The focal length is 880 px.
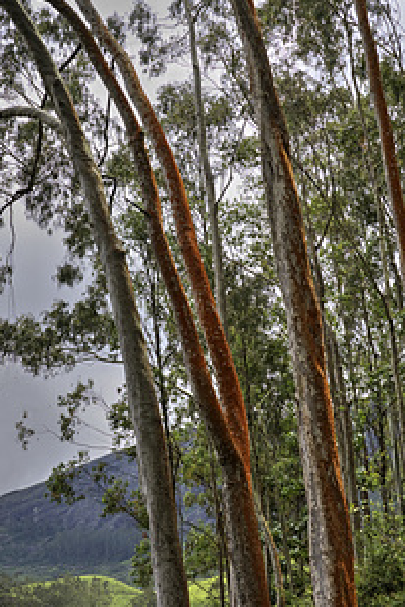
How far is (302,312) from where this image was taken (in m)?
6.41

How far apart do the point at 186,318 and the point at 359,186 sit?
344 inches

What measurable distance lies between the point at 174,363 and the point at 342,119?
5.41 meters

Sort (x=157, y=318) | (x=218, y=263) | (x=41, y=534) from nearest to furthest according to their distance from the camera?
(x=218, y=263) → (x=157, y=318) → (x=41, y=534)

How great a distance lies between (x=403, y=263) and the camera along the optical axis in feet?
30.8

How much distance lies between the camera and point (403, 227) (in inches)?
372

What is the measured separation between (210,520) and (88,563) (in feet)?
163

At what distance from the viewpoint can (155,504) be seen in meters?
7.40

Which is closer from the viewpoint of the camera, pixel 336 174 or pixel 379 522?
pixel 379 522

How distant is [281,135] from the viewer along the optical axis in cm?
670

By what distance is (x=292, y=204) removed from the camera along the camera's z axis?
6605 millimetres

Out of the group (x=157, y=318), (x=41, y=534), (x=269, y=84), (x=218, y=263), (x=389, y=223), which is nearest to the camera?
(x=269, y=84)

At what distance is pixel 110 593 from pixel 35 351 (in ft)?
96.3

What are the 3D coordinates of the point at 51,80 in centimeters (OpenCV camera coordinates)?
(-148, -220, 845)

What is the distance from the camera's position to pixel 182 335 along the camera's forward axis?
27.8 ft

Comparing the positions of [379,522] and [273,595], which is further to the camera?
[273,595]

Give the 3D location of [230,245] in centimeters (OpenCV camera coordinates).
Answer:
(56, -117, 1749)

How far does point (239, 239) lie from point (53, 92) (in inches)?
372

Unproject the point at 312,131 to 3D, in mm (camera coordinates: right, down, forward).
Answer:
(1997, -3141, 15935)

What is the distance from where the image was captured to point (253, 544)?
26.5ft

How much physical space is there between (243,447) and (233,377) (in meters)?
0.71

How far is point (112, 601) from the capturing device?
134 feet
